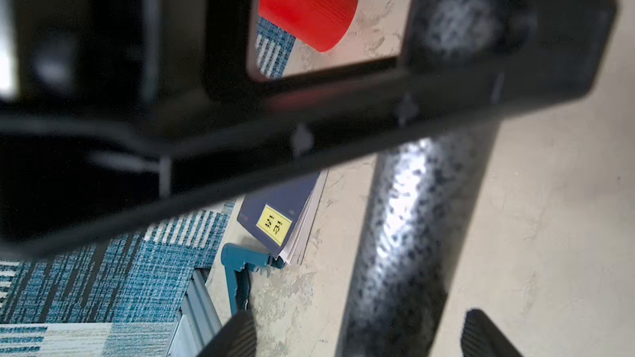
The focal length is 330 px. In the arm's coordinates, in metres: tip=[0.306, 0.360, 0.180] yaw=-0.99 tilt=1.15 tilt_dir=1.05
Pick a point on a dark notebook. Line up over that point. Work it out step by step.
Dark notebook: at (276, 216)
Where the gripper would land: (561, 337)
Error right in the picture: about -0.310 m
Error up in the picture: about 0.131 m
Picture right, in the arm's axes = (cos(yaw), sin(yaw)) = (cos(-0.99), sin(-0.99)) = (0.549, -0.836)
Picture up, in the arm's axes = (-sin(yaw), cos(yaw)) = (0.836, 0.549)
Move = error right * picture right + error up * picture up = -0.310 * (0.549, -0.836) + 0.131 * (0.836, 0.549) = (-0.061, 0.331) m
New position = tip + move = (0.306, 0.360) + (-0.061, 0.331) = (0.245, 0.691) m
Length of the move = sqrt((-0.061)^2 + 0.331^2) = 0.337 m
Lined up before the move (within 0.02 m)? 0.337 >= 0.02, so no
